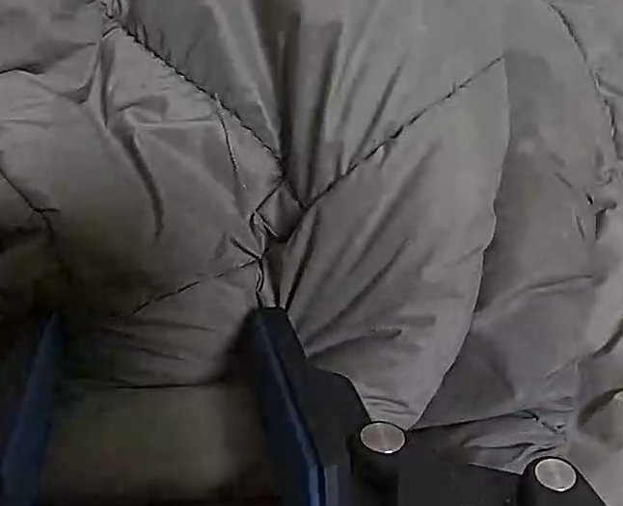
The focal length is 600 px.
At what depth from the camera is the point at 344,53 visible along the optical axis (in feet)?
0.364

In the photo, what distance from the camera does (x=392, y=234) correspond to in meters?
0.111

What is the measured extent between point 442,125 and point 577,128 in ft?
0.203

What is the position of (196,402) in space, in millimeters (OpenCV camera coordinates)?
(-20, 28, 106)

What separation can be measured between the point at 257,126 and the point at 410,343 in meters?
0.052

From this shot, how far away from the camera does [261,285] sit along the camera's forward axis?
117mm

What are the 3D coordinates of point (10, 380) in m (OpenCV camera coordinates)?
(-0.045, 0.021, 0.081)

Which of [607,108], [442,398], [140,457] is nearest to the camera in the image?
[140,457]

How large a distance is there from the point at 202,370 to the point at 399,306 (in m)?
0.039

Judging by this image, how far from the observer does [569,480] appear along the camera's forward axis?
0.243 feet

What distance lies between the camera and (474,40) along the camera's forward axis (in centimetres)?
12.1

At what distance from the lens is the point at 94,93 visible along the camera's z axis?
111mm

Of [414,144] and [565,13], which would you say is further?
[565,13]

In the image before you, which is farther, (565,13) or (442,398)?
(565,13)

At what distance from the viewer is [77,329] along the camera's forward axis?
10.5 cm

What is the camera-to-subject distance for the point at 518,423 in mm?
116

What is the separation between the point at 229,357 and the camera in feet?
0.367

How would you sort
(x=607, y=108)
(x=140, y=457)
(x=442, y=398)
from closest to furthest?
(x=140, y=457), (x=442, y=398), (x=607, y=108)

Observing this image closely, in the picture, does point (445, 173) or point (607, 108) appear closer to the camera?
point (445, 173)

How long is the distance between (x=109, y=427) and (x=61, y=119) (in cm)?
6.0

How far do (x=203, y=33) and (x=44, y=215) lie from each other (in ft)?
0.161

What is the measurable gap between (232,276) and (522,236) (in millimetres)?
69

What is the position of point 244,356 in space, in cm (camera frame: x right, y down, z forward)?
(-1.2, 2.0, 11.2)
